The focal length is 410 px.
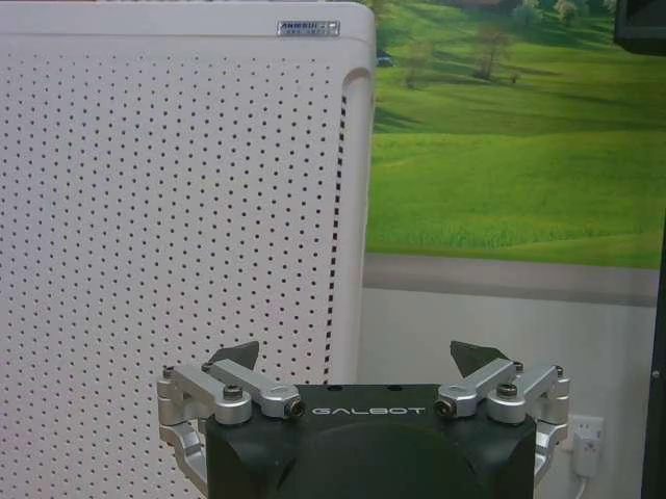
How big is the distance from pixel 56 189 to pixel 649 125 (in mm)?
1112

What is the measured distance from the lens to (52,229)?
19.41 inches

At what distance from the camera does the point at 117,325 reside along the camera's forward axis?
48.6 centimetres

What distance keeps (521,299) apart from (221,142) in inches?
29.92

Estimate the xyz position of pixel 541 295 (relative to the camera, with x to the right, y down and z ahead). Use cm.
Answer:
(47.0, 8.9, 92.5)

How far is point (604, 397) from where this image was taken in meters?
0.914

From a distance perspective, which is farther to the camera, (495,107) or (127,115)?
(495,107)

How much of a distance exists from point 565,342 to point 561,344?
1.0cm

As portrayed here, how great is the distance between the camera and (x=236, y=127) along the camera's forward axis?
18.17 inches

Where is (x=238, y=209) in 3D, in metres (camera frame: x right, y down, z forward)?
(-0.108, -0.053, 0.464)

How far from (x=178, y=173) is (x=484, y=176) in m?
0.702

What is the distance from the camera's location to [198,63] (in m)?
0.464

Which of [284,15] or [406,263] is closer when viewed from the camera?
[284,15]

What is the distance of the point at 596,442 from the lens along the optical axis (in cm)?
88.9

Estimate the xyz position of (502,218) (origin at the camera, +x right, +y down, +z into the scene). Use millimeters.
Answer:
(382, -86, 931)

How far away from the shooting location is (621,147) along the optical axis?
891 mm

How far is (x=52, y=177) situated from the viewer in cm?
49.0

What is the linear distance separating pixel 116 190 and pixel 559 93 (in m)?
0.915

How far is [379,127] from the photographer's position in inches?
37.33

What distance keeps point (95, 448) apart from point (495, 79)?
100.8 centimetres

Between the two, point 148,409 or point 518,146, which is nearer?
point 148,409
